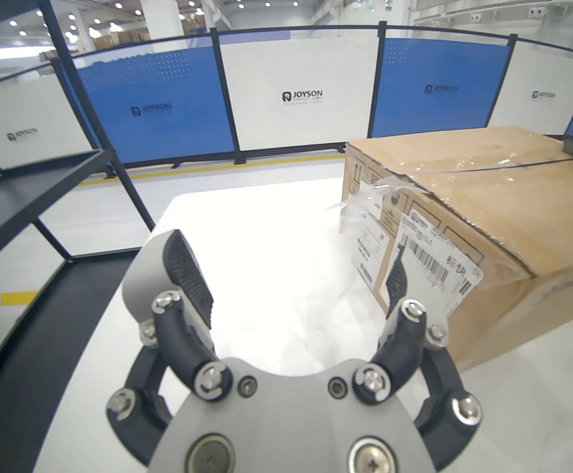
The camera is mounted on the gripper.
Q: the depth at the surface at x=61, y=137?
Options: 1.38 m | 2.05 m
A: 2.05 m
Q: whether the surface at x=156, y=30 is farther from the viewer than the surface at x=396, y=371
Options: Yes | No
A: Yes
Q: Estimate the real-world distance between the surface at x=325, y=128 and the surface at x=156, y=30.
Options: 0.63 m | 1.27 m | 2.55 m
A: 2.55 m
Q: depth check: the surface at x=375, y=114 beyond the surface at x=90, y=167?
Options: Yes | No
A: Yes
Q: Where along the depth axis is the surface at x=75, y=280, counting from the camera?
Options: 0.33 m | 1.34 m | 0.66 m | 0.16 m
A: 0.66 m
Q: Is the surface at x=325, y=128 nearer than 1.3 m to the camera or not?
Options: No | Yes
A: No
